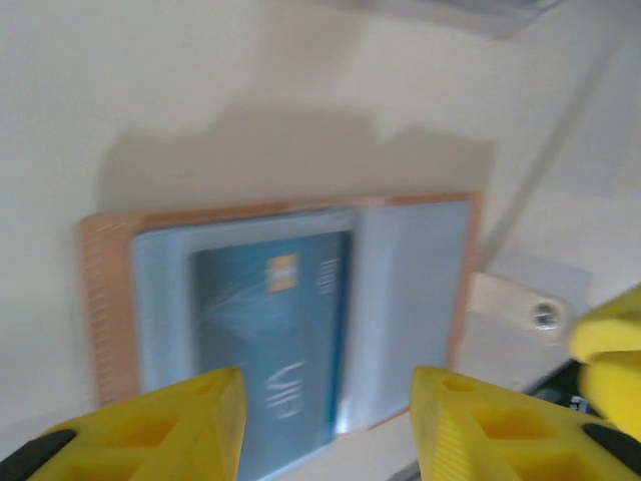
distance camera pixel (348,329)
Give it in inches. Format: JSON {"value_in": 5.6}
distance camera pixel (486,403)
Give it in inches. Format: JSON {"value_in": 2.8}
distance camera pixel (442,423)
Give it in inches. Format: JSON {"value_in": 2.8}
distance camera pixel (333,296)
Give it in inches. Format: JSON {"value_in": 5.2}
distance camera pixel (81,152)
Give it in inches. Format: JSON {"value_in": 3.6}
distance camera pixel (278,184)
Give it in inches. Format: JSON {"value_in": 4.9}
